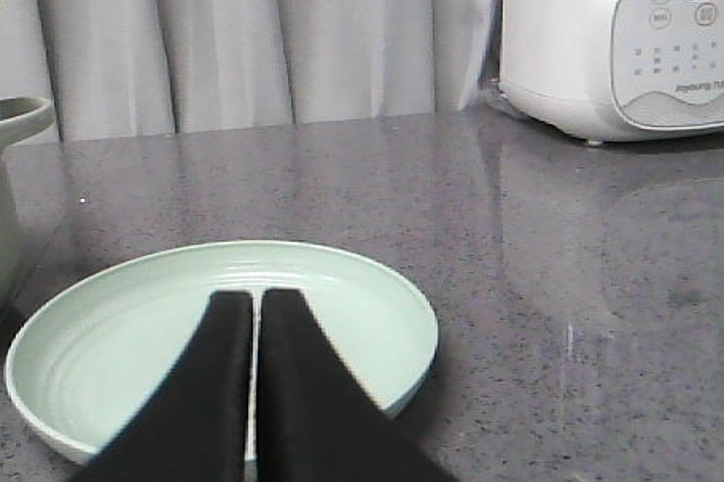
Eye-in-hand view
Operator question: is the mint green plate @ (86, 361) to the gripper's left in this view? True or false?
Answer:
true
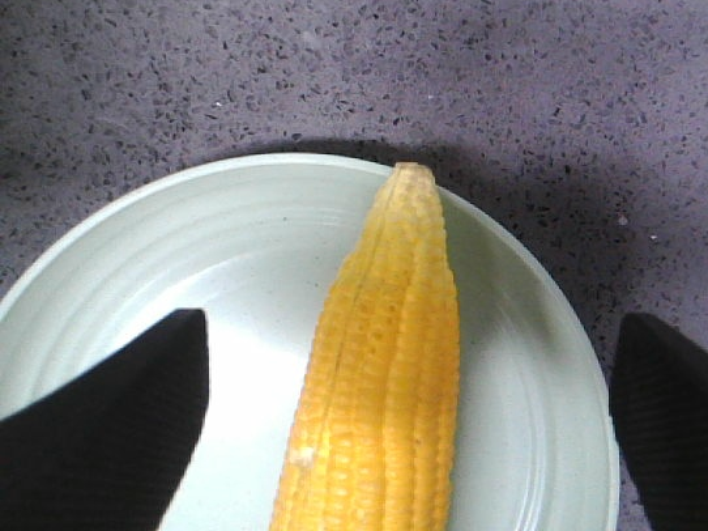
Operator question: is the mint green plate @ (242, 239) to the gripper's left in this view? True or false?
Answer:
true
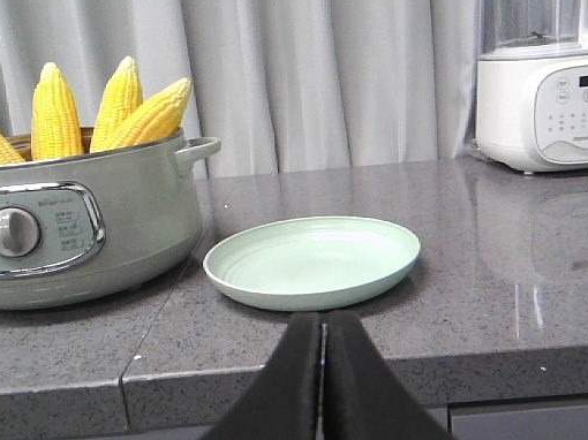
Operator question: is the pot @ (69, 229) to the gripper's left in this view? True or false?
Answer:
true
